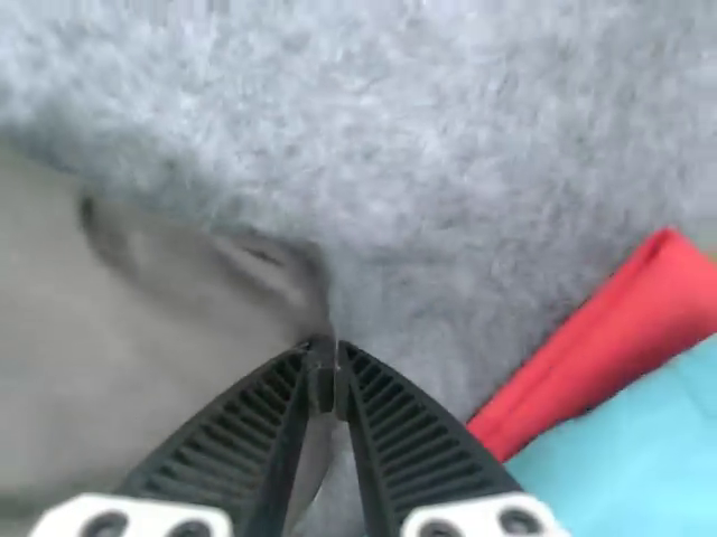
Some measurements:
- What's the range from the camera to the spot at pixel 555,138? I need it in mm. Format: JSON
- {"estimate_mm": 134}
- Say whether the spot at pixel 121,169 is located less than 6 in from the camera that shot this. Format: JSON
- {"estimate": true}
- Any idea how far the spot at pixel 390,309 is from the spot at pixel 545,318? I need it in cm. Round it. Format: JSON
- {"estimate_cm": 5}
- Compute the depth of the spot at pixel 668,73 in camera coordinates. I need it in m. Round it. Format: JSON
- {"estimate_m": 0.13}
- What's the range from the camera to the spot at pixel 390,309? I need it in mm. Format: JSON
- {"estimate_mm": 143}
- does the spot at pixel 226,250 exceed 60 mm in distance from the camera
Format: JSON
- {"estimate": true}
